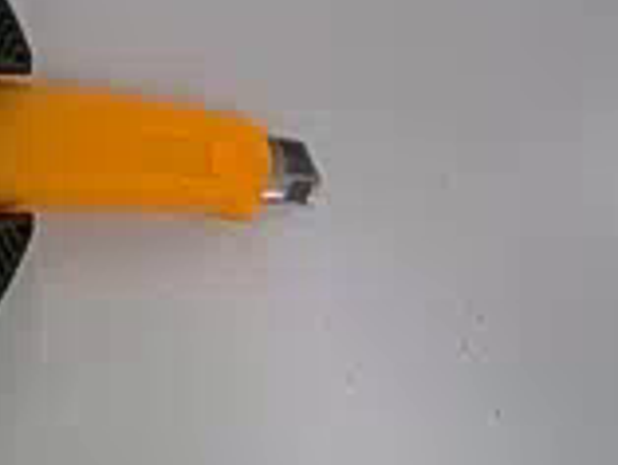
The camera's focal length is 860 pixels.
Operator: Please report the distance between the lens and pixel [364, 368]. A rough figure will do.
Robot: 284 millimeters
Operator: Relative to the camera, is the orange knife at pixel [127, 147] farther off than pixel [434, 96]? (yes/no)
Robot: no
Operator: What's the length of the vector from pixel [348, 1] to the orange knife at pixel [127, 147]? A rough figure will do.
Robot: 117 millimeters
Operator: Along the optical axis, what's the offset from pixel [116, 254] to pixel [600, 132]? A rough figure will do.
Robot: 168 millimeters
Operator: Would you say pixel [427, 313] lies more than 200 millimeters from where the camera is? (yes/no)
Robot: yes
